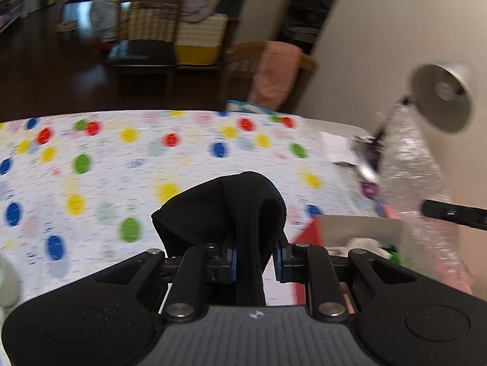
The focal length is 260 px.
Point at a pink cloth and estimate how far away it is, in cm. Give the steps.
Location: (278, 65)
Edge pixels: (256, 69), (294, 81)
Size in the image = sqrt((294 - 256)^2 + (81 - 69)^2) = 40 px
Physical size ≈ 17.2 cm
Distance from the camera = focal length * physical size / size in the image = 260 * 17.2 / 40 = 111.8 cm
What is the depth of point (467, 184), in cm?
54.0
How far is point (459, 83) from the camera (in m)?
0.341
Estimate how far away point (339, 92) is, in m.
0.983
